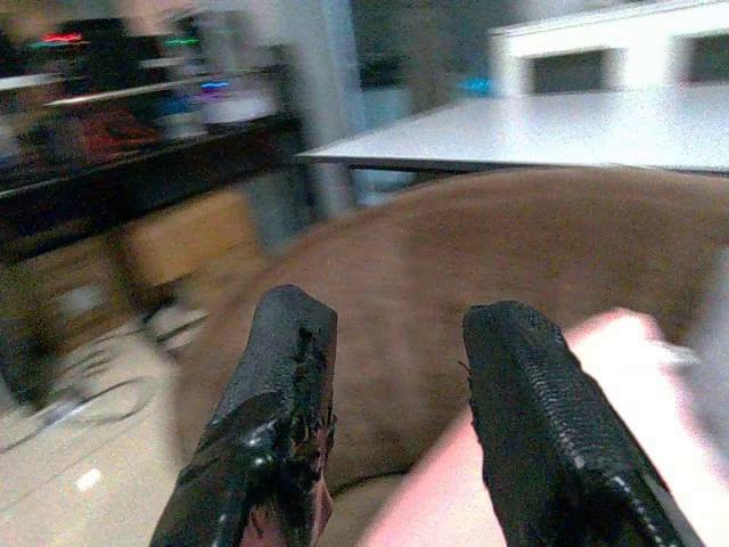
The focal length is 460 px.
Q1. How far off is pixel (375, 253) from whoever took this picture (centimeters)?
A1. It's 59.0 centimeters away.

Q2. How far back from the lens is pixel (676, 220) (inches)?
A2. Roughly 18.1 inches from the viewpoint.

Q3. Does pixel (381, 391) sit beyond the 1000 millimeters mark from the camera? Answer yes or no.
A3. no

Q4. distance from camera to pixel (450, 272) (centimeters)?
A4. I'd say 56.1 centimeters.

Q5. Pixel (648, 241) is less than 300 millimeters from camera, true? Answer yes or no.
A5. no

